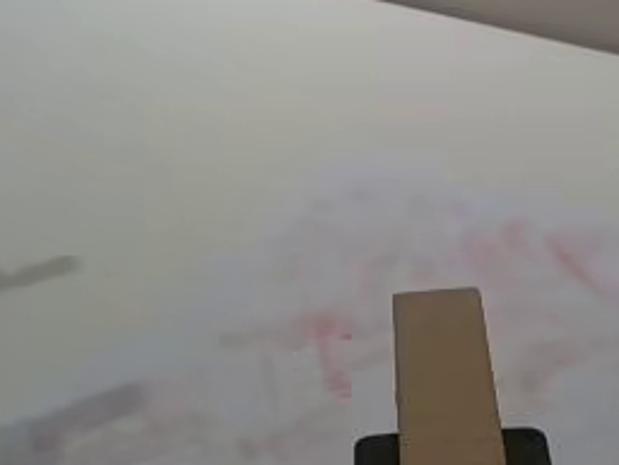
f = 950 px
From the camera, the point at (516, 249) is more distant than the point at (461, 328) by 7.2 in.
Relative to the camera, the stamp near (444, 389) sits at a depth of 6.5 in.
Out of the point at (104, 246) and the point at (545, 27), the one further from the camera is the point at (545, 27).
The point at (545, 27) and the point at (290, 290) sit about 11.2 in from each other.
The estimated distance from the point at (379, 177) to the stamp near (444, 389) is 9.7 in.
